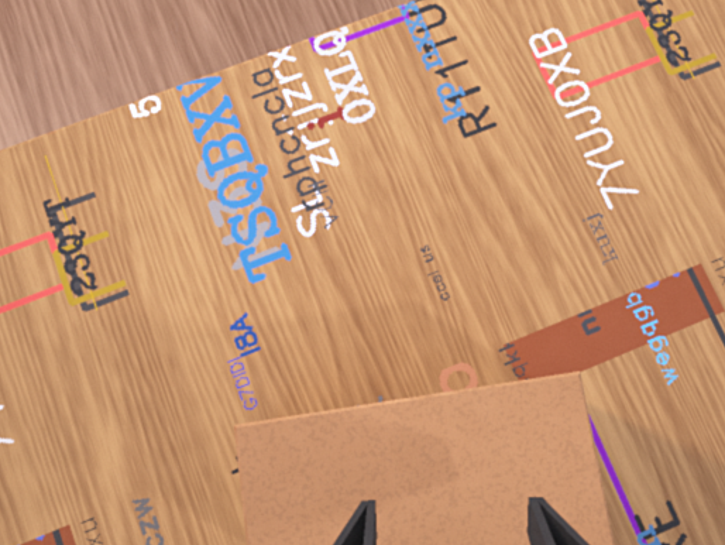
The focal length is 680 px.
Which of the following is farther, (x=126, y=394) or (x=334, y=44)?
(x=334, y=44)

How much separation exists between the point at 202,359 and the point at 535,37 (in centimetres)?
17.8

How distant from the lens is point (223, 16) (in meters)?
1.024

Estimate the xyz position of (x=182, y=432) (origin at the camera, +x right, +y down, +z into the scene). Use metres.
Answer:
(-0.063, 0.056, 0.242)

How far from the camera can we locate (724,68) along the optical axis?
0.861ft

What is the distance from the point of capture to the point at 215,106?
266 millimetres

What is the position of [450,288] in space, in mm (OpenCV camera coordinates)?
(32, 6, 249)

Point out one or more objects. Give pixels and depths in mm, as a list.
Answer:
- box (421,484): 180 mm

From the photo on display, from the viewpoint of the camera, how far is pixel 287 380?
9.61 inches

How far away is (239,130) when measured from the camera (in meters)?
0.264

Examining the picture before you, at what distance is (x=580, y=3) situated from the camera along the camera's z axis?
270 mm

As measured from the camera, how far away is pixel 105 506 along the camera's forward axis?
23.8 centimetres

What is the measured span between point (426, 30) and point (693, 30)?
0.106 metres

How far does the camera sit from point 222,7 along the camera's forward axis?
3.368 ft

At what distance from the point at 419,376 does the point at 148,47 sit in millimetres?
918

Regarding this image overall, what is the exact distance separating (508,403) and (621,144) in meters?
0.127

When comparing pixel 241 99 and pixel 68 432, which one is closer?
pixel 68 432
